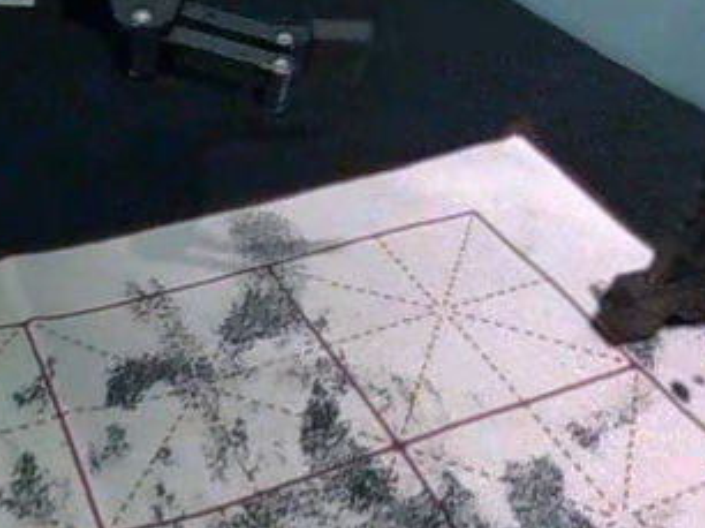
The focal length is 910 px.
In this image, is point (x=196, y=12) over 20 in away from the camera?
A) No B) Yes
A
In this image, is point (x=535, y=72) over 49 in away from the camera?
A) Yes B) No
B
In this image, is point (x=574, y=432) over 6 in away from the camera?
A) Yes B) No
A
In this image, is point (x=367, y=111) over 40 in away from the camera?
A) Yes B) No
B
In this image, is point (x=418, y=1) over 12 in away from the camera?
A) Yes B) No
A
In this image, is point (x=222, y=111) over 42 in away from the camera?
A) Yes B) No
B
